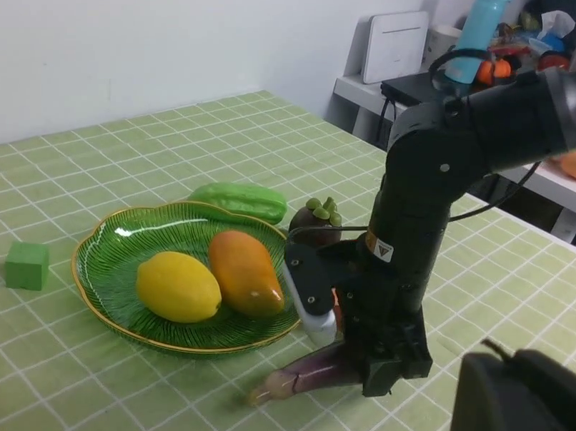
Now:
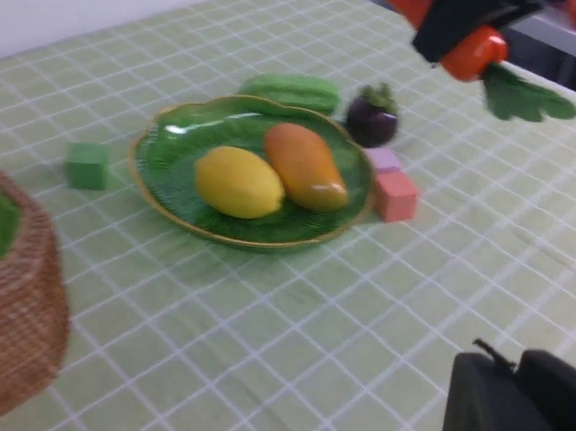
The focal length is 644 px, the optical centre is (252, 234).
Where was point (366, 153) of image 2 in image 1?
hidden
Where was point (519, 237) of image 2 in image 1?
[446, 347]
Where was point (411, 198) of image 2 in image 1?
hidden
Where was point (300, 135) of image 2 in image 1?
[244, 242]
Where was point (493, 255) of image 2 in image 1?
hidden
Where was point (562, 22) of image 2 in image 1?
hidden
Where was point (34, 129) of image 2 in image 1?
out of view
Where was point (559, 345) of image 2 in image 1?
out of view
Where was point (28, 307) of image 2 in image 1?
out of view
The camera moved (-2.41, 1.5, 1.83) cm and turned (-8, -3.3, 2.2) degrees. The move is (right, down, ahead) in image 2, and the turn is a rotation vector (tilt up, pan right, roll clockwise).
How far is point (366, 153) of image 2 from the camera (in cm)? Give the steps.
Same point in image 1: hidden, so can't triangulate
Depth ≈ 65.4 cm
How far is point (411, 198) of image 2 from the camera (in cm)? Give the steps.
Same point in image 1: hidden, so can't triangulate
Depth ≈ 62.2 cm
